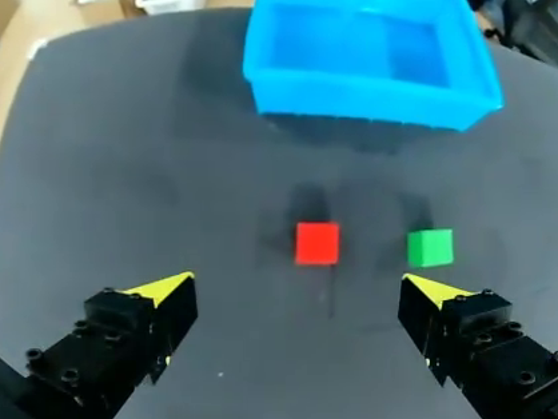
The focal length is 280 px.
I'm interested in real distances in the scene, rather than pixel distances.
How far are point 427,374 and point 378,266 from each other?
13.1 cm

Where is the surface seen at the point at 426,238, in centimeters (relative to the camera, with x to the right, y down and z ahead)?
(11.9, 2.6, 20.7)

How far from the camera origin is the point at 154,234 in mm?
242

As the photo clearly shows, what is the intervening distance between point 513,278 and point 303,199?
25.0 cm

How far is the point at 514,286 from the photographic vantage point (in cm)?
22.2

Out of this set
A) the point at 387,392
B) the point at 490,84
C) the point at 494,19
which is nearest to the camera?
the point at 490,84

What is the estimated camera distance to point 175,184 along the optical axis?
248 millimetres

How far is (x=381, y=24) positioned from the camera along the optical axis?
0.870 ft

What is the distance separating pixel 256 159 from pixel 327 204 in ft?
0.244

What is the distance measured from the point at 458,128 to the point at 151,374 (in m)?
0.311

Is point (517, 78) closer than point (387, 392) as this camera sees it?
No

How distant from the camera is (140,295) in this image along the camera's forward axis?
0.280 feet

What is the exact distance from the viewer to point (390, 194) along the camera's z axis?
0.241 m

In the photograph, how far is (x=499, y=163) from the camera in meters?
0.242

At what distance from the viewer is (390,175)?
0.243 metres

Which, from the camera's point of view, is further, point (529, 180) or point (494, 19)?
point (494, 19)

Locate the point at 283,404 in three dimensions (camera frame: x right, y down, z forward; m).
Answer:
(0.001, 0.184, 0.217)

